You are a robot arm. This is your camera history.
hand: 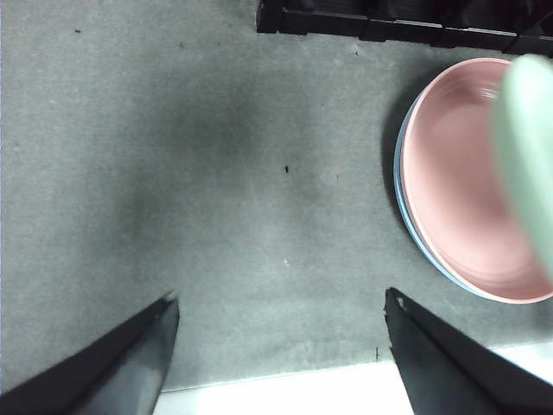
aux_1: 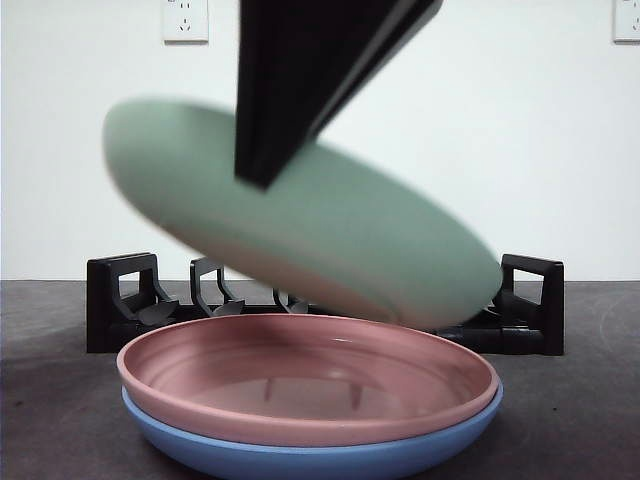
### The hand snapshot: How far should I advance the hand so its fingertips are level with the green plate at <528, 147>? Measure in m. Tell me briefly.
Estimated 0.124 m.

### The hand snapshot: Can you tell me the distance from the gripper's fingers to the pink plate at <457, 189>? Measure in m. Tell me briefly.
0.262 m away.

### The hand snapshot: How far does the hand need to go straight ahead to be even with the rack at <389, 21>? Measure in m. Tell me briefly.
Roughly 0.252 m.

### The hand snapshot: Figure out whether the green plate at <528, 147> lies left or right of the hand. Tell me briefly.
Right!

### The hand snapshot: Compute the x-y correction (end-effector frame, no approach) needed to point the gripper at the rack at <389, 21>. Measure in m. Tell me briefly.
0.086 m right and 0.101 m up, roughly.

